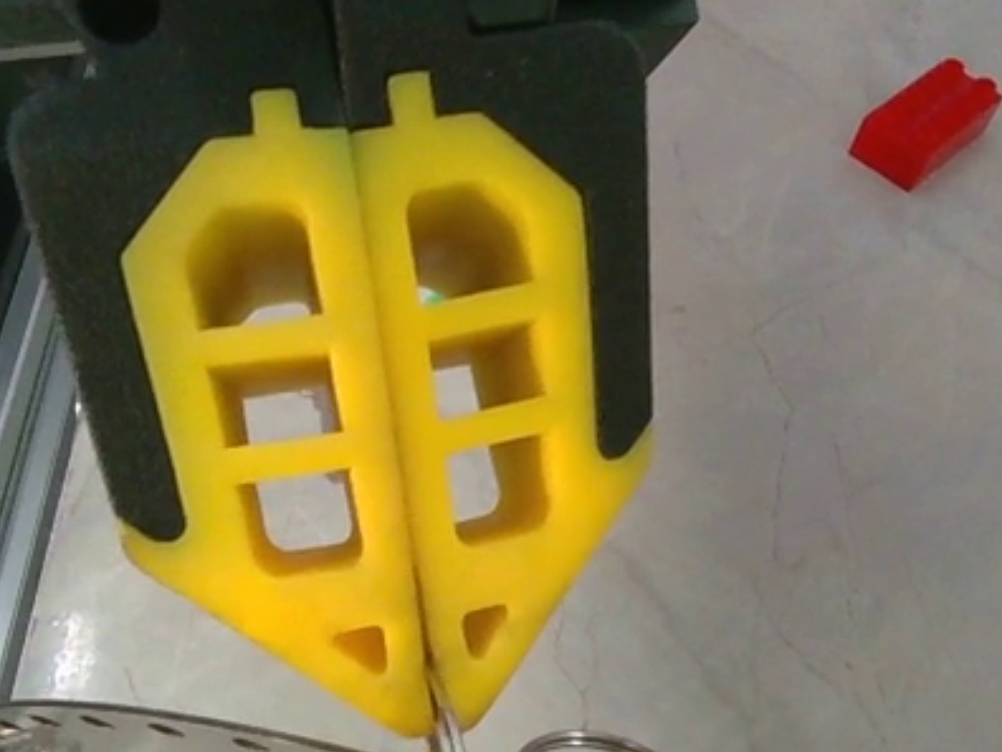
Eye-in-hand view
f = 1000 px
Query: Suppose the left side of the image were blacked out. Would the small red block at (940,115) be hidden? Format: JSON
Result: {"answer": "no"}
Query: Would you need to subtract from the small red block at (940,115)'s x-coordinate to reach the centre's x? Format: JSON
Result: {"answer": "yes"}
